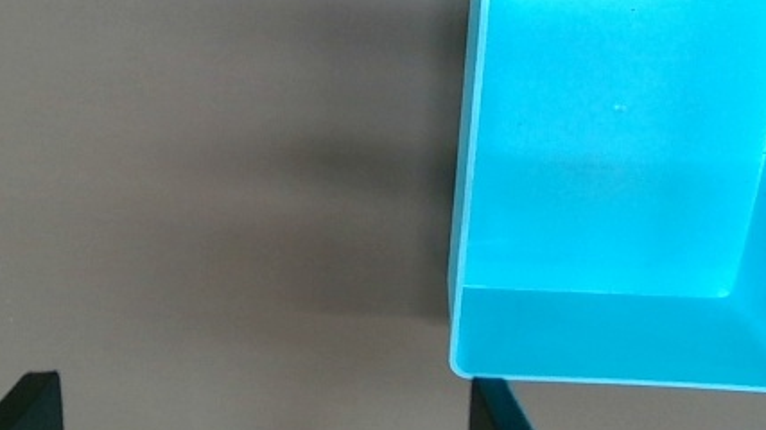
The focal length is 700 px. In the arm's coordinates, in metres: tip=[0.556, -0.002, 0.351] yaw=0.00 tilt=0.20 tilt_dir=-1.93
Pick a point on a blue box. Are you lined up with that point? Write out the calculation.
Blue box: pixel (675, 147)
Where the gripper would land: (332, 79)
Gap right in the picture ≈ 0.248 m
Gap up in the picture ≈ -0.050 m
Picture right, in the arm's axes = (cos(yaw), sin(yaw)) = (cos(0.00), sin(0.00)) = (1.000, 0.000)
Picture up, in the arm's axes = (-sin(yaw), cos(yaw)) = (0.000, 1.000)
Move = gap right × picture right + gap up × picture up = 0.248 × (1.000, 0.000) + (-0.050) × (0.000, 1.000) = (0.248, -0.050) m
New position = tip + move = (0.556, -0.002) + (0.248, -0.050) = (0.804, -0.052) m
Distance to move = √(0.248² + (-0.050)²) = 0.253 m
Lined up (within 0.02 m)? 0.253 ≥ 0.02, so no
